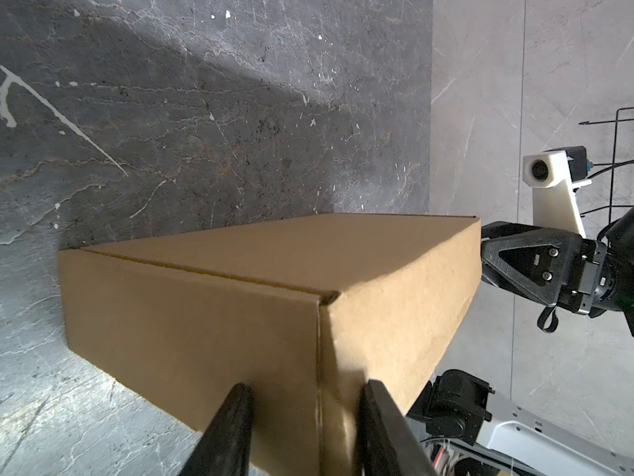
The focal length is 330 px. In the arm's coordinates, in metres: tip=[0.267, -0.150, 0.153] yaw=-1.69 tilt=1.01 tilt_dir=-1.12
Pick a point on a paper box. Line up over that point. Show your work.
Paper box: at (219, 325)
Spot straight below the gripper: (304, 406)
Error right in the image: about -0.010 m
Error up in the image: about 0.020 m
Image right, in the arm's axes = (cos(yaw), sin(yaw)) = (cos(-1.69), sin(-1.69)) = (-0.119, -0.993)
Image up, in the arm's axes = (-sin(yaw), cos(yaw)) = (0.993, -0.119)
Move = error right * image right + error up * image up = -0.010 * (-0.119, -0.993) + 0.020 * (0.993, -0.119) = (0.021, 0.008) m
New position = tip + move = (0.267, -0.150) + (0.021, 0.008) = (0.288, -0.142) m
Distance to move = sqrt(0.021^2 + 0.008^2) = 0.022 m
Lined up to begin with (within 0.02 m)? 0.022 >= 0.02, so no
